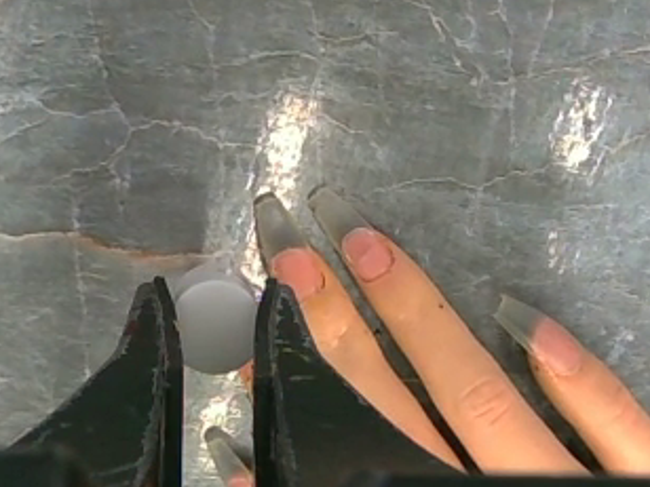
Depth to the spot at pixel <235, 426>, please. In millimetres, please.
197 millimetres from the camera.
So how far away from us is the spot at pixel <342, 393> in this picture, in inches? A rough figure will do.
Around 4 inches.
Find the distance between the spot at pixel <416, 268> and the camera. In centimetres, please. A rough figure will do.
Close to 19 centimetres.
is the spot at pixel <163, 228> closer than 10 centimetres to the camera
No
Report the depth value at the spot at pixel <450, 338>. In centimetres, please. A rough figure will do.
The depth is 19 centimetres.
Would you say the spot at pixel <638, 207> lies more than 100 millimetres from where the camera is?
Yes
